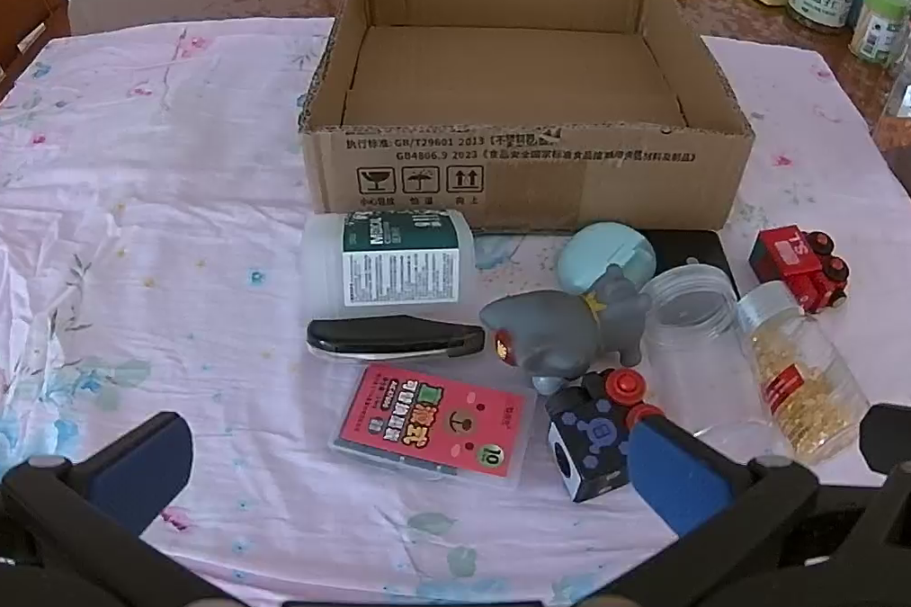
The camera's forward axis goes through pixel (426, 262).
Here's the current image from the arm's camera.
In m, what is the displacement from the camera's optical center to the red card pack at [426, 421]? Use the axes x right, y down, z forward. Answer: (0.007, 0.073, 0.299)
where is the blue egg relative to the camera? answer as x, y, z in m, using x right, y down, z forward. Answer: (0.107, -0.009, 0.357)
